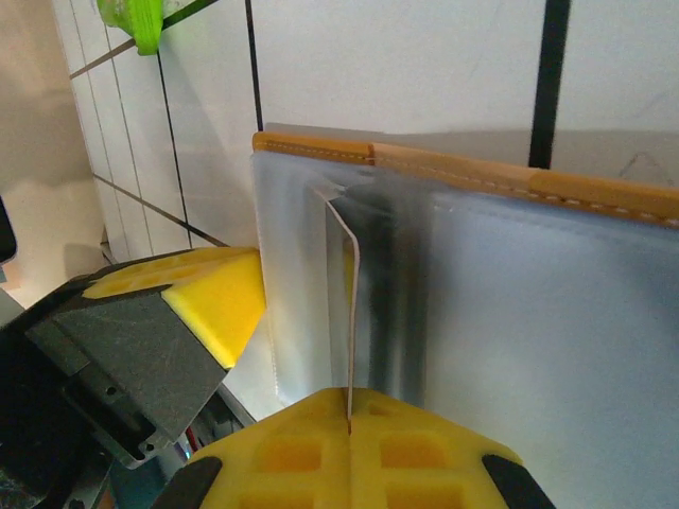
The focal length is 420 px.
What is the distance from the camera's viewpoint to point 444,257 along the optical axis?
8.7 centimetres

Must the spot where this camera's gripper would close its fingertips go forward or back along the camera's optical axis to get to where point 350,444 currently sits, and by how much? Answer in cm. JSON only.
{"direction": "back", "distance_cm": 2.7}

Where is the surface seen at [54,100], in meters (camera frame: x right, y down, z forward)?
(-0.338, -0.188, 0.492)

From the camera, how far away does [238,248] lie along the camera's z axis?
0.536ft

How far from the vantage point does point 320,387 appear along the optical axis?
0.140 meters

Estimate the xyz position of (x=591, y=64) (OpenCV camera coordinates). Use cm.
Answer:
(3.8, -2.9, 6.2)

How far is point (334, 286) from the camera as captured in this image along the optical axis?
12.2 centimetres

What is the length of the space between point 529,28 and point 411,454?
0.241 feet

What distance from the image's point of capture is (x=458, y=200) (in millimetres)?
82

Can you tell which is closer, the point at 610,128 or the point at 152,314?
the point at 610,128

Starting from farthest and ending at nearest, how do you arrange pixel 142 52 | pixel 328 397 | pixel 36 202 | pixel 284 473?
pixel 36 202 → pixel 142 52 → pixel 328 397 → pixel 284 473

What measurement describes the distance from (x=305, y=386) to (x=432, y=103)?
104 millimetres

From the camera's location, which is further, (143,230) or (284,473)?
(143,230)

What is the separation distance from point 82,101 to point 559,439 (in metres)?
0.479

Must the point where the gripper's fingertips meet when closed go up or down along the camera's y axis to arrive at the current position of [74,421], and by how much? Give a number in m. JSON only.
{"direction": "down", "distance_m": 0.019}

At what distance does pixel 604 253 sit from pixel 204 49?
0.161 metres

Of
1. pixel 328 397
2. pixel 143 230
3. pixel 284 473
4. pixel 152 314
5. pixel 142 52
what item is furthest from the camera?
pixel 143 230

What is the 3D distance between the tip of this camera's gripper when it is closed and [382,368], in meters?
0.022

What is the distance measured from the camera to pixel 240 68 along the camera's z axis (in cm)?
14.5

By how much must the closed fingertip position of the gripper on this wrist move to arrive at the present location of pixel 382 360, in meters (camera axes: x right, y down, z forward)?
(0.009, -0.007, 0.019)

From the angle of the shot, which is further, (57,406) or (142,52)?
(142,52)

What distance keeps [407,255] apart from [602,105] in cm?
4.7

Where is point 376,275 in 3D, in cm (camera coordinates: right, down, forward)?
(0.9, 0.4, 10.6)

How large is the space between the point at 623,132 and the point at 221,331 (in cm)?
11.8

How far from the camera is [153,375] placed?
13.5cm

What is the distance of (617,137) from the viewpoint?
0.201 ft

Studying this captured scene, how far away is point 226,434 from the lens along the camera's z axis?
0.268 metres
